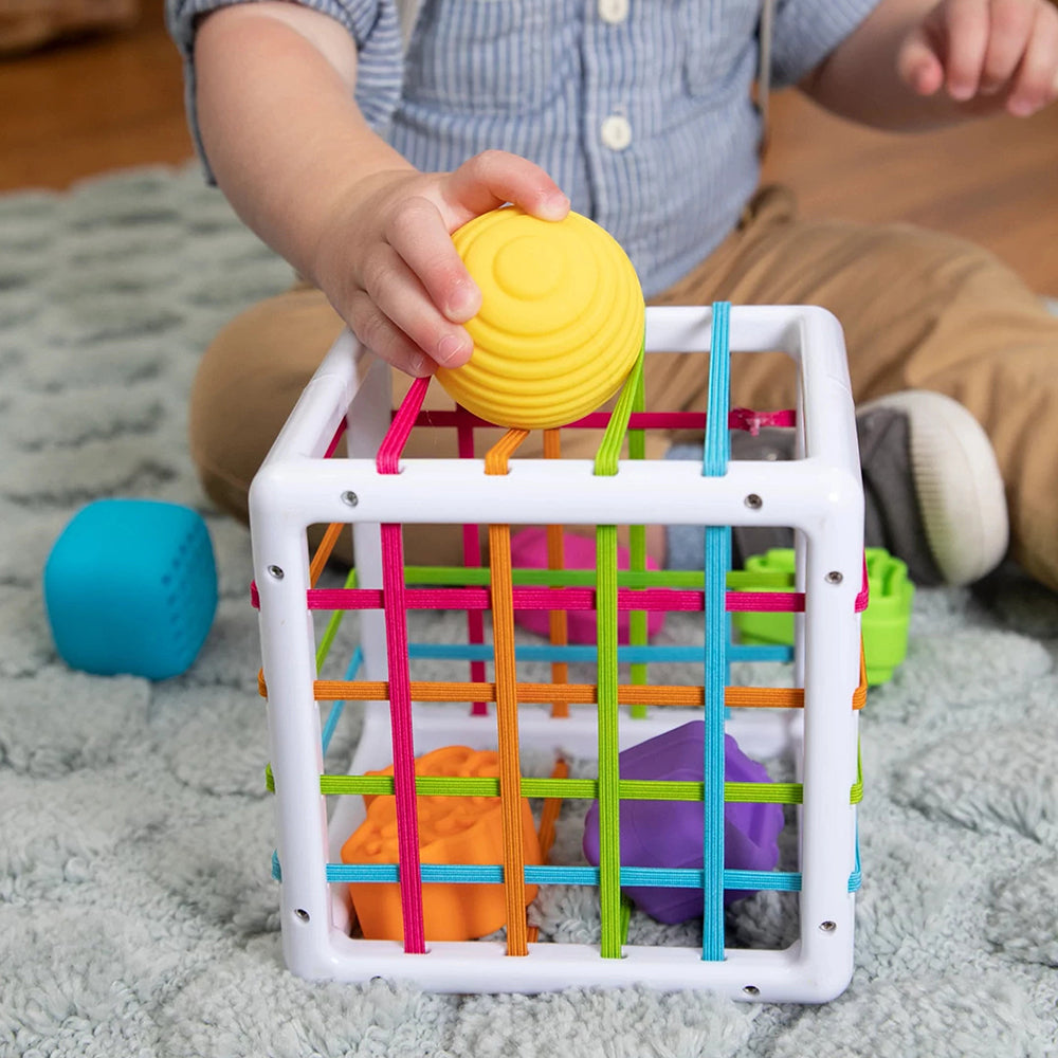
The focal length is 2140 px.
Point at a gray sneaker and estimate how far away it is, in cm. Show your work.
Pixel: (900, 491)
Edge pixels: (669, 529), (1002, 485)
Apparent size = sqrt((1002 - 669)**2 + (529 - 485)**2) = 336 px
Physical size ~ 11.5 cm
Distance = focal length * physical size / apparent size = 2140 * 11.5 / 336 = 73.2 cm
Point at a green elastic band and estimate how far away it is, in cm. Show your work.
Pixel: (566, 788)
Edge pixels: (266, 780), (862, 792)
Apparent size = sqrt((862 - 266)**2 + (792 - 780)**2) = 596 px
Physical size ~ 14.6 cm
Distance = focal length * physical size / apparent size = 2140 * 14.6 / 596 = 52.4 cm
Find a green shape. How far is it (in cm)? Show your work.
Pixel: (874, 619)
Edge pixels: (728, 585), (910, 619)
Apparent size = sqrt((910 - 728)**2 + (619 - 585)**2) = 185 px
Physical size ~ 5.9 cm
Distance = focal length * physical size / apparent size = 2140 * 5.9 / 185 = 68.2 cm
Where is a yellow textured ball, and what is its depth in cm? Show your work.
Pixel: (545, 320)
Edge pixels: (534, 427), (555, 222)
Apparent size = sqrt((555 - 534)**2 + (427 - 222)**2) = 206 px
Physical size ~ 5.0 cm
Distance = focal length * physical size / apparent size = 2140 * 5.0 / 206 = 51.9 cm
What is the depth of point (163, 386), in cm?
96.4
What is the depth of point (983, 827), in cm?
60.5
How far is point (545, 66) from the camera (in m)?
0.773
